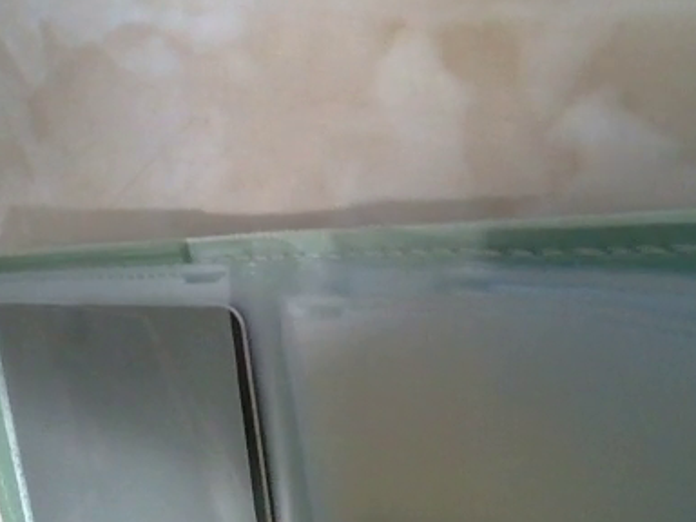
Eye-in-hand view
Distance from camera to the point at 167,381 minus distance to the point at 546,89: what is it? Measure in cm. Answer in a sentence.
Along the optical axis, the point at 167,381 lies beyond the point at 546,89 by 2.9 cm.
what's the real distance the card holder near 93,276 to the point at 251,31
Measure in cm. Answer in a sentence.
In the real scene, the card holder near 93,276 and the point at 251,31 are separated by 4.6 cm, point to point.
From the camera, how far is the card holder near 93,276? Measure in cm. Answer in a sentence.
From the viewpoint of this photo, the card holder near 93,276 is 11.1 cm away.
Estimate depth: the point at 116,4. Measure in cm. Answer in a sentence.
The range from the camera to the point at 116,4 is 10.5 cm.
